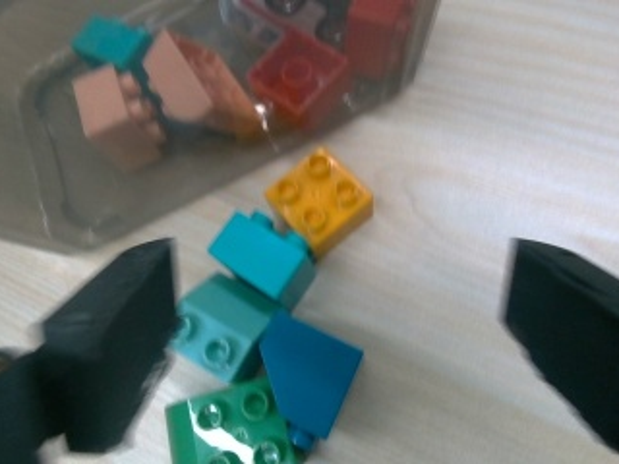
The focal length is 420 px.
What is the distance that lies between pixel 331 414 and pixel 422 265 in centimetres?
7.1

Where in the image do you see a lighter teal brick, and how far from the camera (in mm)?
(219, 323), 143 mm

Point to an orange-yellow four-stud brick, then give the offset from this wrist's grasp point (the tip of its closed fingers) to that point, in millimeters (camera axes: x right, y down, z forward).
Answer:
[322,198], offset (-3, -20, 52)

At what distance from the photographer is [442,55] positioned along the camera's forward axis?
202 millimetres

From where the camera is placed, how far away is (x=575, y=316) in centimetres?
7.0

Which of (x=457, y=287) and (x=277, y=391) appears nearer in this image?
(x=277, y=391)

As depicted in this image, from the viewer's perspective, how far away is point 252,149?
17.5cm

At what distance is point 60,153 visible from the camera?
4.80 inches

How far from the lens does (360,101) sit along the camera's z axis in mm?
181

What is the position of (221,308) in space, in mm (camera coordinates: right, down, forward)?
(-31, 27, 149)

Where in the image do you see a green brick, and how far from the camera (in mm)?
(229, 430), 140 mm

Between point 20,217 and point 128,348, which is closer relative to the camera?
point 128,348

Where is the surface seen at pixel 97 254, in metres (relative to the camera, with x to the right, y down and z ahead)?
(-0.097, 0.010, 0.191)

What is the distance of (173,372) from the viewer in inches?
6.67

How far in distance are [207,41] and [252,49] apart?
0.052ft

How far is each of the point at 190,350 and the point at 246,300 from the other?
0.088 feet

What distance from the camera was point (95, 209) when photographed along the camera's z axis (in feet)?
0.518

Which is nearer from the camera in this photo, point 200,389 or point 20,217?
point 20,217

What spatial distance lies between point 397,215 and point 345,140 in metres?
0.044

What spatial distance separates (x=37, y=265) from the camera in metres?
0.194
